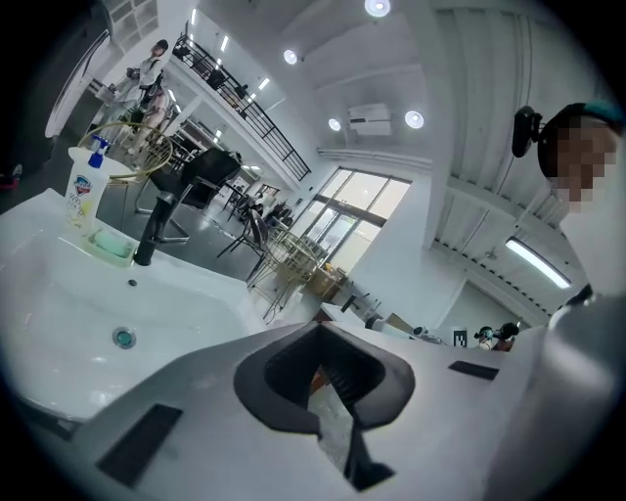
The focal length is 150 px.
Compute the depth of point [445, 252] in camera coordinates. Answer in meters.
2.712 meters
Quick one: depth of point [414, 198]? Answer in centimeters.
362.7 centimeters
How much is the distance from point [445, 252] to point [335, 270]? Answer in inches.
105.3 inches
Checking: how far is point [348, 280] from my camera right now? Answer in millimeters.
3471 millimeters
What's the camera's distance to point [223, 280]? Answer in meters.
0.442 meters
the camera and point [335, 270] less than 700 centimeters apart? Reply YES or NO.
YES
